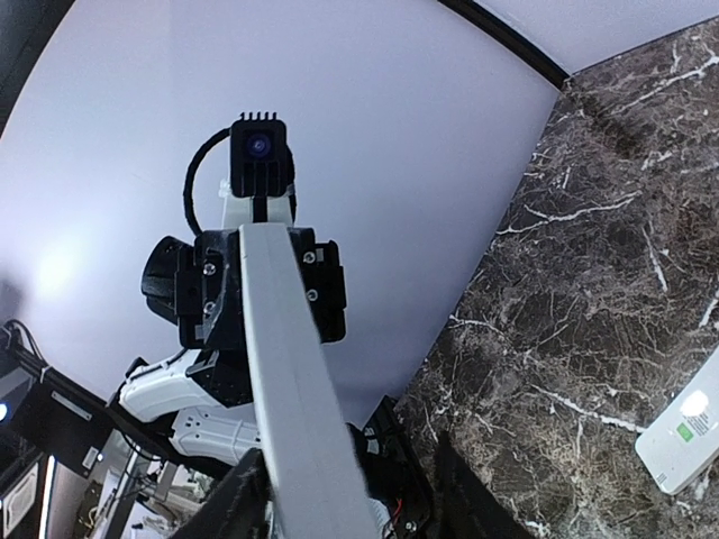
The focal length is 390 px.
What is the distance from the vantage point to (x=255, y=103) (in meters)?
0.588

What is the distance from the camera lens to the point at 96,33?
1.714ft

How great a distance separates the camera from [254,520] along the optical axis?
0.234 feet

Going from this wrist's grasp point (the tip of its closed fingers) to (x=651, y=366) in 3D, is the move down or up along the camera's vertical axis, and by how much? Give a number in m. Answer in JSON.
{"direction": "down", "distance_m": 0.027}

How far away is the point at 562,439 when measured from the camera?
0.967 feet

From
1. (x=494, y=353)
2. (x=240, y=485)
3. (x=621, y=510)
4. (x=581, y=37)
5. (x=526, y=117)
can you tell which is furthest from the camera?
(x=526, y=117)

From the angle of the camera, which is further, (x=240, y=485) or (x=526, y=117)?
(x=526, y=117)

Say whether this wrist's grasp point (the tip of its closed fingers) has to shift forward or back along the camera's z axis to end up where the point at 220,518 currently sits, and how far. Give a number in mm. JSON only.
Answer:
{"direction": "back", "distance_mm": 35}

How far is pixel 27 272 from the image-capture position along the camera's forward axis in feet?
1.840

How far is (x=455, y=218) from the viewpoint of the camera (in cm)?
64.6

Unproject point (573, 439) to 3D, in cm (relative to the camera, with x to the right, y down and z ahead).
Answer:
(20.1, 15.2, 28.2)

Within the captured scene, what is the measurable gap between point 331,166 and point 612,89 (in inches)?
18.57

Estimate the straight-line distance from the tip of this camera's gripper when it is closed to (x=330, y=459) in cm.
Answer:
2.1

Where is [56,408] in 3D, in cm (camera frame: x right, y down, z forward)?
(-64.7, 30.5, 64.6)

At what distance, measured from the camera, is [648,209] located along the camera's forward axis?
0.313 meters

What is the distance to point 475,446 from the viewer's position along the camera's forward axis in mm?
400

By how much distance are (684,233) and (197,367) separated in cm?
46.8

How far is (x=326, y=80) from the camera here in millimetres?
598

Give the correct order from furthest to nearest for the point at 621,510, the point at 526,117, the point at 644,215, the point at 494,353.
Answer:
the point at 526,117, the point at 494,353, the point at 644,215, the point at 621,510

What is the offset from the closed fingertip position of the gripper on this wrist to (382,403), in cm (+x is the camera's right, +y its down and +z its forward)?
(6.1, 19.0, 57.7)

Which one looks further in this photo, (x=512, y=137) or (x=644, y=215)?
(x=512, y=137)

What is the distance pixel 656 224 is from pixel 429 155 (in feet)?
1.328

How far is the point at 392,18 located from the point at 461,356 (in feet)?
1.952

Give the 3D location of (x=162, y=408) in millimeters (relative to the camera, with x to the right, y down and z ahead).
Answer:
(-228, 168, 413)

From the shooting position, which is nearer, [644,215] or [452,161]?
[644,215]

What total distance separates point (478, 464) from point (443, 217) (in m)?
0.407

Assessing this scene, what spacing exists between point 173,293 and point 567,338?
37.7 centimetres
